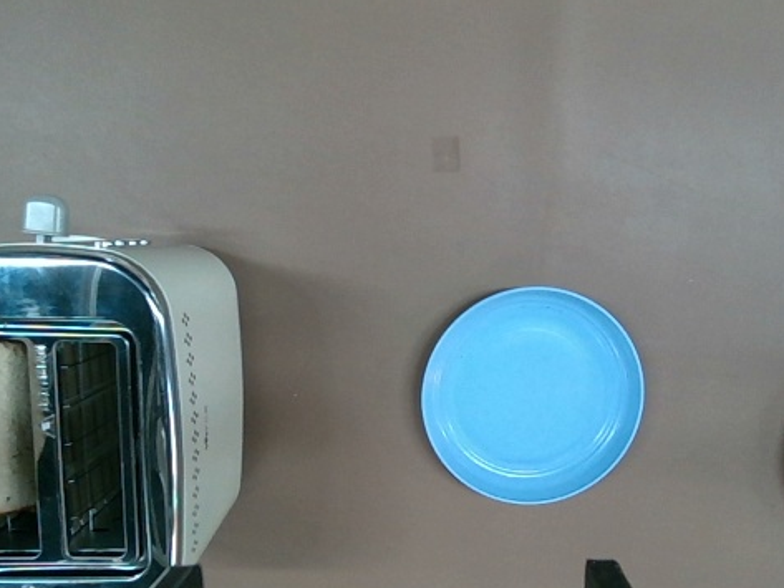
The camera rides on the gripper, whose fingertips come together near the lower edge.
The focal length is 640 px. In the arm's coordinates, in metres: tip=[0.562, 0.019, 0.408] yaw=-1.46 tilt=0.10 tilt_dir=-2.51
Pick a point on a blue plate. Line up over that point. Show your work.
Blue plate: at (531, 403)
Where the gripper would land: (405, 322)
Offset right in the picture ~ 0.111 m
Offset up in the picture ~ -0.077 m
Picture right, in the arm's axes = (cos(yaw), sin(yaw)) = (cos(-1.46), sin(-1.46)) = (0.111, -0.994)
Picture up, in the arm's axes = (-sin(yaw), cos(yaw)) = (0.994, 0.111)
Move = offset right * picture right + offset up * picture up = 0.111 * (0.111, -0.994) + (-0.077) * (0.994, 0.111) = (-0.064, -0.119) m
Target = tip + move = (0.562, 0.019) + (-0.064, -0.119) = (0.498, -0.100) m
Distance to move = sqrt((-0.064)**2 + (-0.119)**2) = 0.135 m
Lined up before moving (within 0.02 m)? 0.135 >= 0.02, so no
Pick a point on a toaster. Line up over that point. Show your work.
Toaster: at (126, 323)
Where the gripper would land: (405, 322)
Offset right in the picture ~ -0.164 m
Offset up in the picture ~ 0.033 m
Picture right, in the arm's axes = (cos(yaw), sin(yaw)) = (cos(-1.46), sin(-1.46)) = (0.111, -0.994)
Picture up, in the arm's axes = (-sin(yaw), cos(yaw)) = (0.994, 0.111)
Move = offset right * picture right + offset up * picture up = -0.164 * (0.111, -0.994) + 0.033 * (0.994, 0.111) = (0.015, 0.167) m
Target = tip + move = (0.562, 0.019) + (0.015, 0.167) = (0.577, 0.186) m
Distance to move = sqrt(0.015**2 + 0.167**2) = 0.168 m
Lined up before moving (within 0.02 m)? 0.168 >= 0.02, so no
